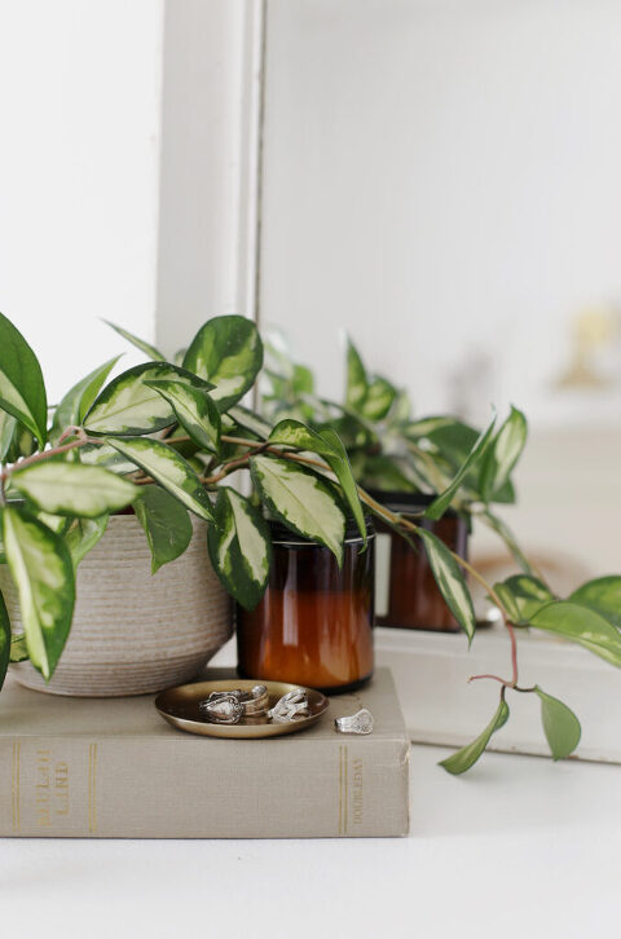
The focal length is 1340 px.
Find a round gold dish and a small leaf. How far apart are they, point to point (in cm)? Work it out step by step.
Round gold dish: at (247, 726), depth ≈ 67.4 cm
Small leaf: at (136, 401), depth ≈ 67.5 cm
Offset in the image plane ≈ 17.3 cm
Depth offset = 67.5 − 67.4 = 0.1 cm
Straight-line distance = √(offset in the image plane² + depth offset²) = √(17.3² + 0.1²) = 17.3 cm
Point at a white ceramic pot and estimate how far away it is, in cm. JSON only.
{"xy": [135, 618], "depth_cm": 72.4}
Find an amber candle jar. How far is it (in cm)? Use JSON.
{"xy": [312, 615], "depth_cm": 74.2}
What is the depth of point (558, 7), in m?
0.887
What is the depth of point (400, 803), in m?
0.677
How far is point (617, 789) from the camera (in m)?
0.750
